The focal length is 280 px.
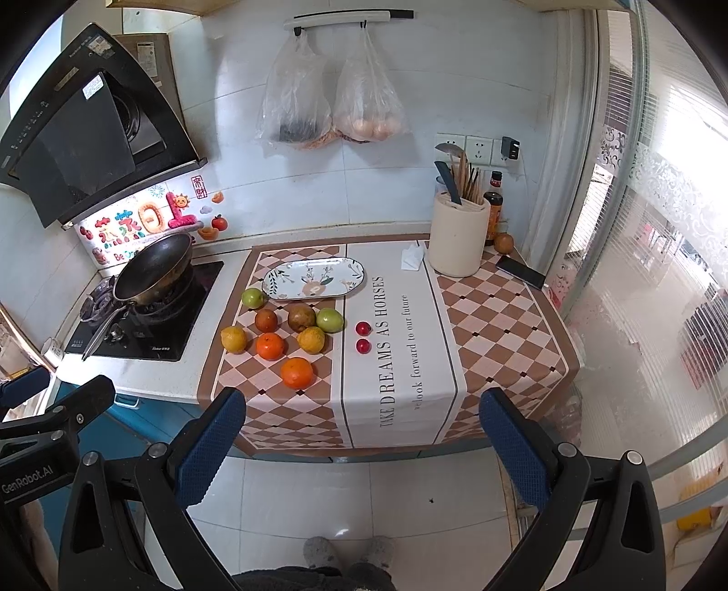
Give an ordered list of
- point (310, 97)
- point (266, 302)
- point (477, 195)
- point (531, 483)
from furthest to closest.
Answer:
point (266, 302) > point (477, 195) > point (310, 97) > point (531, 483)

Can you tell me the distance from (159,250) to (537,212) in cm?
124.7

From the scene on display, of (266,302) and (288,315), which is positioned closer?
(288,315)

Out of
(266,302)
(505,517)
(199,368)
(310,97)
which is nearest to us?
(310,97)

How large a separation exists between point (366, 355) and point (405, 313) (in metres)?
0.15

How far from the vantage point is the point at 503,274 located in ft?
2.45

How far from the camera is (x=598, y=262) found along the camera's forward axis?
58.1 centimetres

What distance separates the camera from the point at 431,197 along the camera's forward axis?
81.7 cm

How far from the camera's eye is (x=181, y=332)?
0.66 meters

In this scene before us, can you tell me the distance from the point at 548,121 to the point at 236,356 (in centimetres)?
111.3

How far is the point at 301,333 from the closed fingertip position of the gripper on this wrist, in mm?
469

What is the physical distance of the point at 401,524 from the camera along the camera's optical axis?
35.84 inches

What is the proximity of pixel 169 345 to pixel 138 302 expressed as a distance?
15.2 cm

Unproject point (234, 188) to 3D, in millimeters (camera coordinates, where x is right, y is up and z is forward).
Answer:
(-401, 378, 759)

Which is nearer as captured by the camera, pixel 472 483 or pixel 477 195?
pixel 477 195

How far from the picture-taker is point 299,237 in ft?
2.97

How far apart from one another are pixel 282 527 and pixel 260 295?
1006mm

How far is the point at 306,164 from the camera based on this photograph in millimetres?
727

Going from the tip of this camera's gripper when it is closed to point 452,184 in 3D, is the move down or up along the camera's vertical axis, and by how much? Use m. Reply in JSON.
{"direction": "up", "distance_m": 0.340}

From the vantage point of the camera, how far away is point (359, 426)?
0.60 metres

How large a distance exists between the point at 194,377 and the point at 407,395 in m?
0.48

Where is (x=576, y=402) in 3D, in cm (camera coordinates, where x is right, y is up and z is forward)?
(81.8, -35.8, 80.1)

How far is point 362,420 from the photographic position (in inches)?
22.75

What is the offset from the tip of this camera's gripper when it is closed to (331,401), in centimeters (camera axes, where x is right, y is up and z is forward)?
(-6.2, -14.3, 39.7)

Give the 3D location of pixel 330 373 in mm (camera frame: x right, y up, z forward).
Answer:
(-66, -133, 566)

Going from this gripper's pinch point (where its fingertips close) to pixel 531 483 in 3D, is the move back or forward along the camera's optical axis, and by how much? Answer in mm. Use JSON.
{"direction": "back", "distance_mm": 69}
